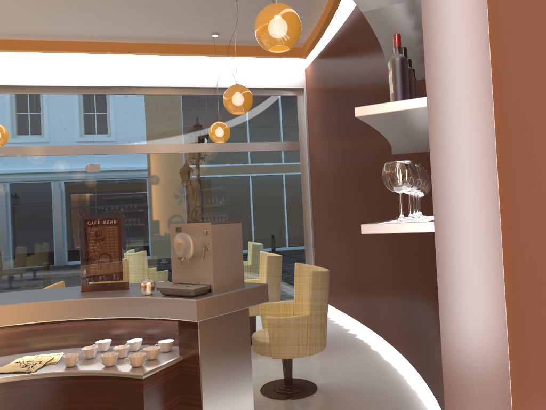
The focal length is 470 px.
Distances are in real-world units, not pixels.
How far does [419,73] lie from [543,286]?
143cm

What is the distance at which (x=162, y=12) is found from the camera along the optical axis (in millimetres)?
5772

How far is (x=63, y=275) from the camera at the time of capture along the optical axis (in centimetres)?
689

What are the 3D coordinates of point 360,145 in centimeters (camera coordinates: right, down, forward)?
(101, -69, 548)

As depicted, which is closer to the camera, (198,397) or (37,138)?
(198,397)

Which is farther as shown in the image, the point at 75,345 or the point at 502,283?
the point at 75,345

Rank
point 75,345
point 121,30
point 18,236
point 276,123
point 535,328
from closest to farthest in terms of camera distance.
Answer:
point 535,328, point 75,345, point 121,30, point 18,236, point 276,123

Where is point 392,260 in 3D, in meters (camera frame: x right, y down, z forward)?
(1.15, 0.53, 4.58)

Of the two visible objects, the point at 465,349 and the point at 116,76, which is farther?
the point at 116,76

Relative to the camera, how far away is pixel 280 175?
7630 millimetres

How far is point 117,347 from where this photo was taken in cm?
227

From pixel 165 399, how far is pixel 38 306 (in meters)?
0.77

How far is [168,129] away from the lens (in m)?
7.27

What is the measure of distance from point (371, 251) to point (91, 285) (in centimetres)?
341

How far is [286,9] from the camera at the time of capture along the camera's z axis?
9.39 ft

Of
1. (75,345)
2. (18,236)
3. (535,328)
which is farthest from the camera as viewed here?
(18,236)

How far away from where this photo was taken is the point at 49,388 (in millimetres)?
2084

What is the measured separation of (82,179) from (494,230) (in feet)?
21.4

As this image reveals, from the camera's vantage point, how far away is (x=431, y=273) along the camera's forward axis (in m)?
3.28

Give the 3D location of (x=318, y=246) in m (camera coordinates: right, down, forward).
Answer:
(0.71, 0.65, 7.42)

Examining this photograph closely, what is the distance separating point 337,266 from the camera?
21.5 feet

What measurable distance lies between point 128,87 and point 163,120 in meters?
0.71

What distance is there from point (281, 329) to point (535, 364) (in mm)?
2062
